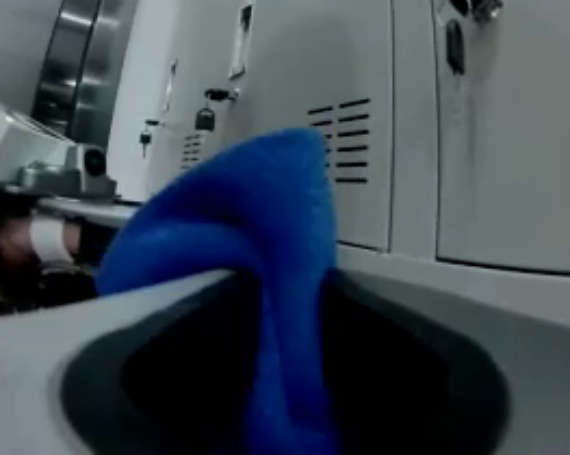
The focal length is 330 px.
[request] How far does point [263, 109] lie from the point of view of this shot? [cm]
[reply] ~30.9cm
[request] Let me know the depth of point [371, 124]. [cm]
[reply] ~20.8cm
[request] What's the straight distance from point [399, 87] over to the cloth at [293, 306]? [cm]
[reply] ~15.2cm
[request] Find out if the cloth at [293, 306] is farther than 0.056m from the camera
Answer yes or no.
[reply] Yes
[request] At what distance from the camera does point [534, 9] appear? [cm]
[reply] ~11.6cm
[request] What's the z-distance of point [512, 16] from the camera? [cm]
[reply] ~12.5cm
